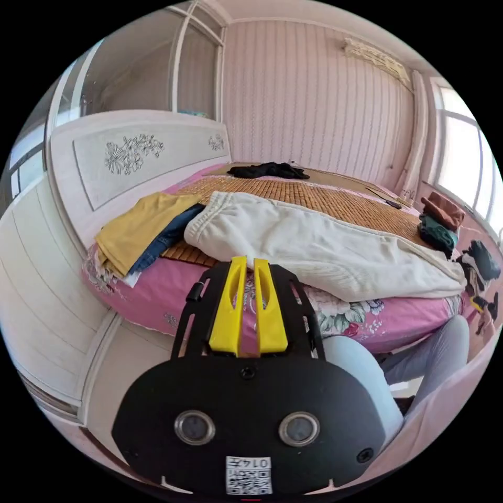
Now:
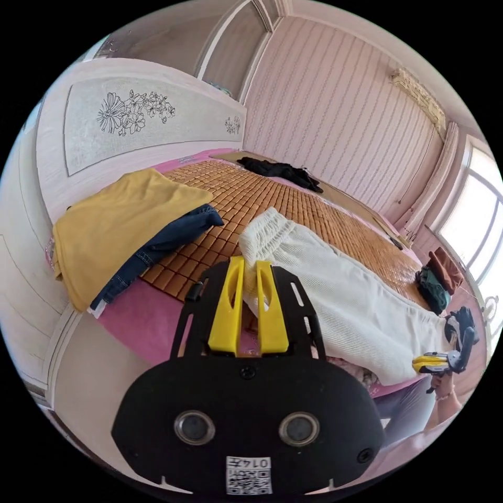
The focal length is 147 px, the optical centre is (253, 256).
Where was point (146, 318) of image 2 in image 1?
[166, 275]
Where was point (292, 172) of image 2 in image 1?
[276, 168]
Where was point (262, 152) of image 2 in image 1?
[250, 159]
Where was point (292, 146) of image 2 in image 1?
[275, 146]
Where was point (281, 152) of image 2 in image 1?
[267, 153]
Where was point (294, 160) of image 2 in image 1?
[280, 157]
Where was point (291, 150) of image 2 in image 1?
[275, 149]
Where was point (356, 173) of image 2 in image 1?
[341, 152]
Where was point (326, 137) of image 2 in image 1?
[303, 127]
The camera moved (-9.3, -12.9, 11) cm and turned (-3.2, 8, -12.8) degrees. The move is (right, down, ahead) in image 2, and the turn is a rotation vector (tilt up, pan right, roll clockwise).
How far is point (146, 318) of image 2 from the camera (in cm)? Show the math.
Same point in image 1: (166, 275)
Lens distortion: too large to triangulate
Depth by eye ≈ 19.5 cm
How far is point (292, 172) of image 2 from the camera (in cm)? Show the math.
Same point in image 1: (276, 168)
Lens distortion: too large to triangulate
Depth by eye ≈ 106.4 cm
